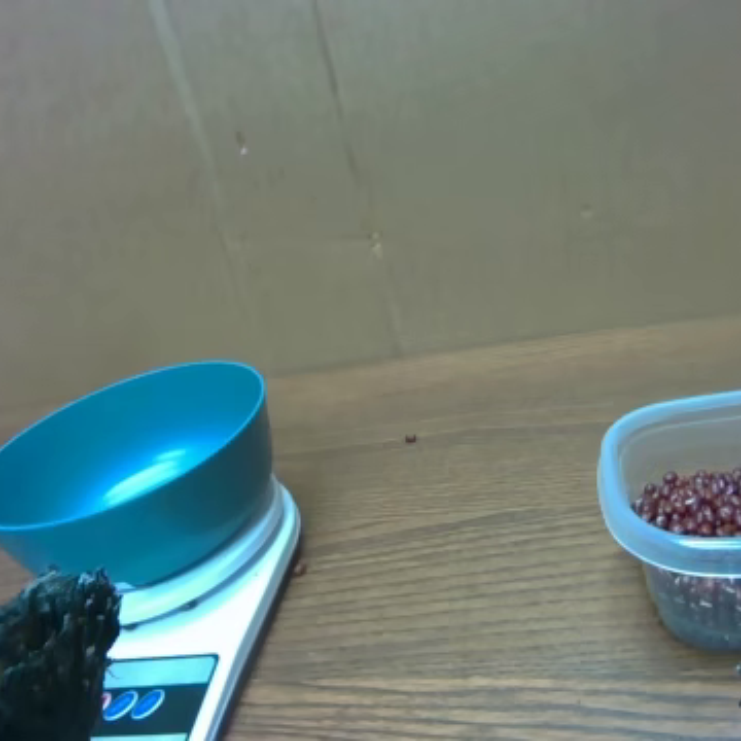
best vertical move in the frame to get away from the white scale at [194, 618]: up
The vertical direction in the picture that takes the white scale at [194, 618] to the blue bowl at [140, 497] is up.
On the horizontal axis of the image, the white scale at [194, 618] is positioned relative to the gripper on the left.
